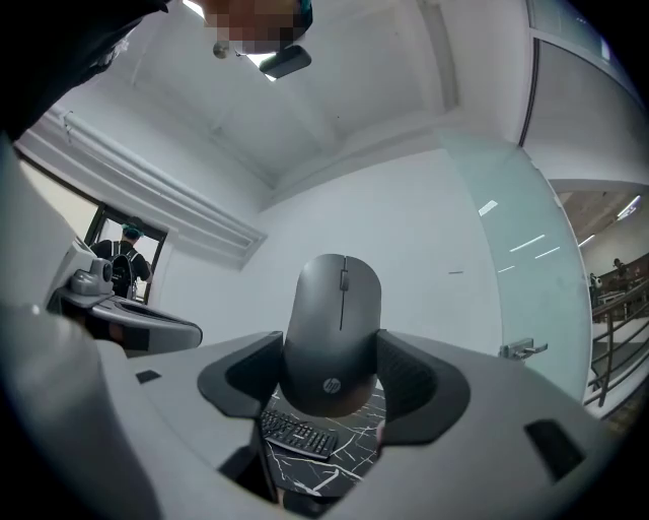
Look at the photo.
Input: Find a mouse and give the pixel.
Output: (x=334, y=331)
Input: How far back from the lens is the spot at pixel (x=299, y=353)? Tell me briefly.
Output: In this image, the depth of the spot at pixel (x=299, y=353) is roughly 0.09m.
